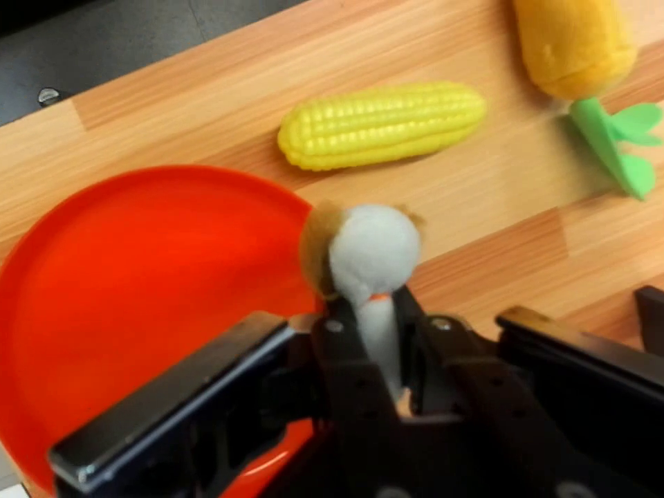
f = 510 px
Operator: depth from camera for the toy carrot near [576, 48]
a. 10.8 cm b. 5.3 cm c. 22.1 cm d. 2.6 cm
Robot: c
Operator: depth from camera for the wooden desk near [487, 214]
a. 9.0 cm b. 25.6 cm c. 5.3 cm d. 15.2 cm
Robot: b
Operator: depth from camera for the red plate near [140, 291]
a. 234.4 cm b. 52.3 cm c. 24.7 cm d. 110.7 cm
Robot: c
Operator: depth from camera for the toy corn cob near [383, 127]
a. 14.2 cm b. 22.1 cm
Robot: b
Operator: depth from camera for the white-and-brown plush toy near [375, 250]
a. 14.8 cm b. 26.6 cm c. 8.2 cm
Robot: a
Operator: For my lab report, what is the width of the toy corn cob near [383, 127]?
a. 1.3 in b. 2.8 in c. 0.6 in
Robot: a
